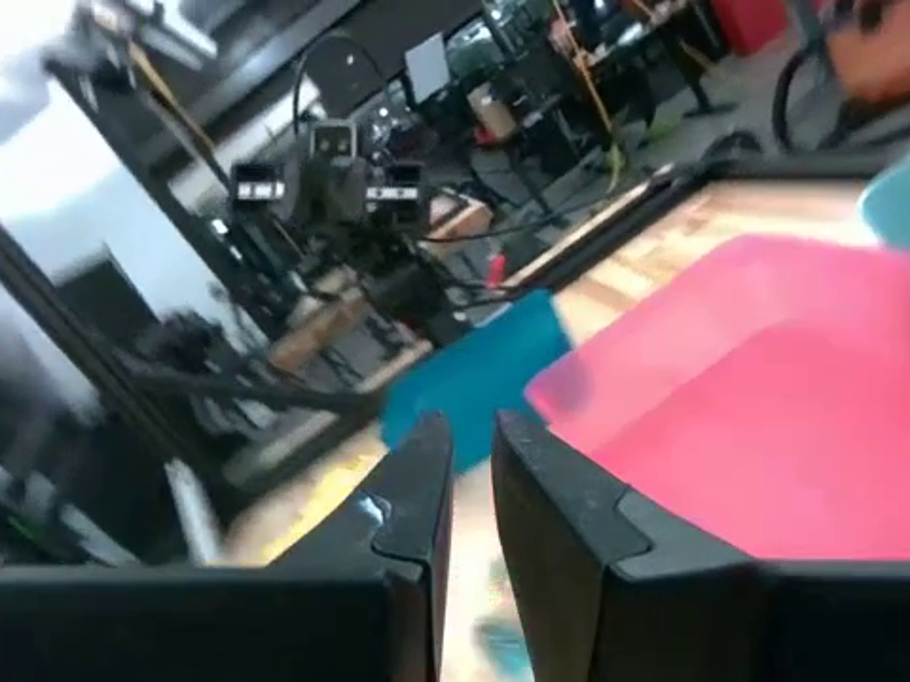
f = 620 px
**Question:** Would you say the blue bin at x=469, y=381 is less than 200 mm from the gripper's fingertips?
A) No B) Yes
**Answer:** A

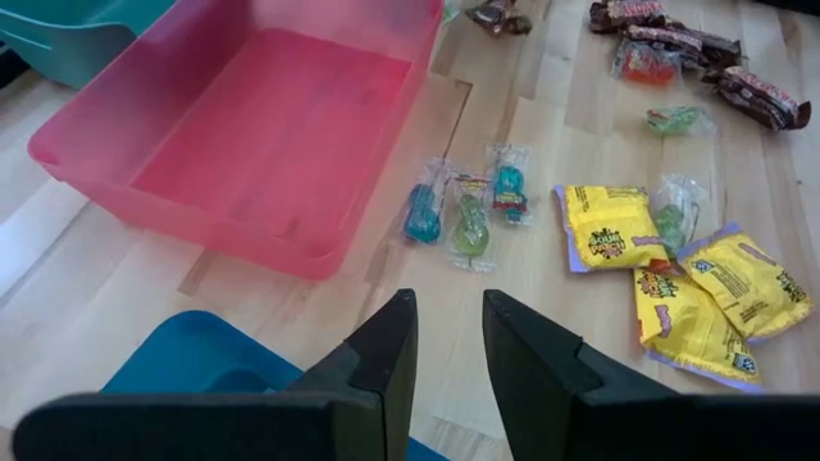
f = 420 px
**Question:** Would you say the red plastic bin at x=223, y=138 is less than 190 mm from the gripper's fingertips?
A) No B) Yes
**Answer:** A

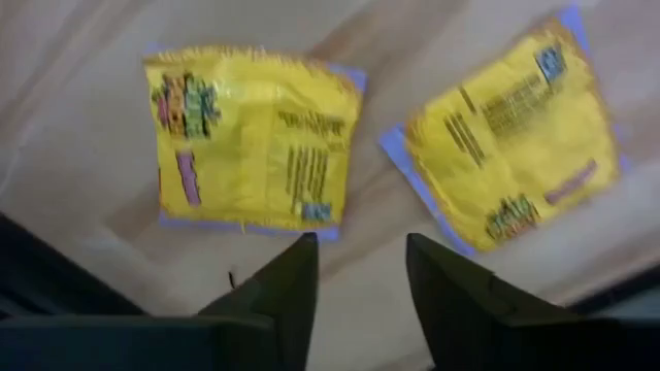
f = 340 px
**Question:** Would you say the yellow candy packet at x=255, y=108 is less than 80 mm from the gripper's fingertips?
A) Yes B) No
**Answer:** A

